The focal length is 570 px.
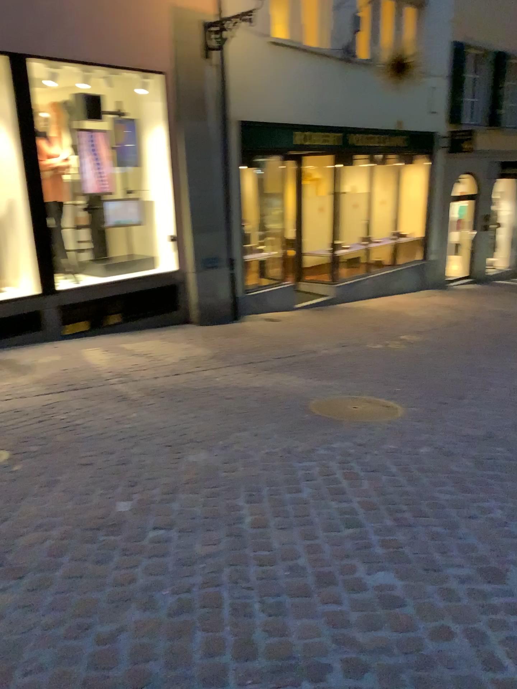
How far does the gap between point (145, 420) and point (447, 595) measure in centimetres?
240

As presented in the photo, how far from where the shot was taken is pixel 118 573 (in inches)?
83.6

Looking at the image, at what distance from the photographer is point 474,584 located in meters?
2.10

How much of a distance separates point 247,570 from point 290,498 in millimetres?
639

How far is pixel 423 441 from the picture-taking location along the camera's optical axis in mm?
3541

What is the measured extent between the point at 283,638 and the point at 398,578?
555 mm

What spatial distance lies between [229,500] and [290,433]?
102cm

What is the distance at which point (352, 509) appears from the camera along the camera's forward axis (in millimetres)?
2658

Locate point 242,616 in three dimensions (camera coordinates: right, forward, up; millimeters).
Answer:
(-50, 1895, -928)

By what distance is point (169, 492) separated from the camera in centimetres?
279

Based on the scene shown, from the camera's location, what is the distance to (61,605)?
194 centimetres

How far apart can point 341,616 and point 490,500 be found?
118 centimetres

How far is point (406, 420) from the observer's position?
3.98 meters

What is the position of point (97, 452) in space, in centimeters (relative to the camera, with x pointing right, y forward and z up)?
(-93, 331, -67)

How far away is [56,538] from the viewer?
7.73 feet

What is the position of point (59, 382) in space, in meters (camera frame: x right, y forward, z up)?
(-1.71, 4.93, -0.39)

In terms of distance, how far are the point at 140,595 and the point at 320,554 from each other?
28.4 inches

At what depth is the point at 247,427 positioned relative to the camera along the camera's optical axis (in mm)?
3750
